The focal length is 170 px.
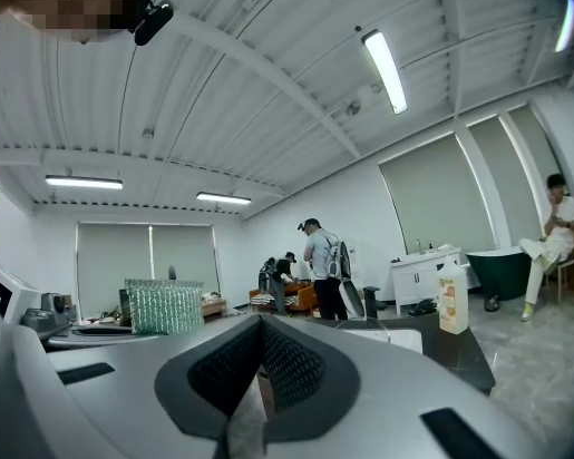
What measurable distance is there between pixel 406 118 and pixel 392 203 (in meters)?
1.46

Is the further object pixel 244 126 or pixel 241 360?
pixel 244 126

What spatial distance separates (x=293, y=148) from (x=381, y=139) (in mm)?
1620

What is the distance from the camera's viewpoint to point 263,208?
174.74 inches

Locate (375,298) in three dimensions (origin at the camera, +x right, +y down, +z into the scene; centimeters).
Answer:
(41.4, 31.5, 71.3)

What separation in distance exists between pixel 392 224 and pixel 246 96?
9.624 ft

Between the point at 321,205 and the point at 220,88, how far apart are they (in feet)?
9.25

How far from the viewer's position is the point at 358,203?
10.264 feet

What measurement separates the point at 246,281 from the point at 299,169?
10.582 ft

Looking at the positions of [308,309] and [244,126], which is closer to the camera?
[244,126]

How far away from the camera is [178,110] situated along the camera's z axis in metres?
1.33

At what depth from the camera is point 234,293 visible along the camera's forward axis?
4.14 m

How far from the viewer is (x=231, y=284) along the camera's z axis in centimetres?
415.5

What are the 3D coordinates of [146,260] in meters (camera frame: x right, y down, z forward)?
(-3.055, 0.686, 2.885)

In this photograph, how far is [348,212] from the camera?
10.604 feet

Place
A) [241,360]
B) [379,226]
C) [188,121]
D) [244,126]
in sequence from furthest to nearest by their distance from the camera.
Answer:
[379,226]
[244,126]
[188,121]
[241,360]

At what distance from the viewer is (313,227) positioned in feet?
6.71

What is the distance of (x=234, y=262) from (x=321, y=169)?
3.23 metres

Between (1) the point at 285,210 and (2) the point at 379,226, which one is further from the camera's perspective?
(1) the point at 285,210

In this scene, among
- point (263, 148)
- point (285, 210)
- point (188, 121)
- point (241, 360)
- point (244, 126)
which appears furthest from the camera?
point (285, 210)

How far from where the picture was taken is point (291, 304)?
305.5cm

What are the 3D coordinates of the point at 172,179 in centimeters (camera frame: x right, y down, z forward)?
(-197.0, -87.5, 242.7)

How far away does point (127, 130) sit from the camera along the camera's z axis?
1232mm
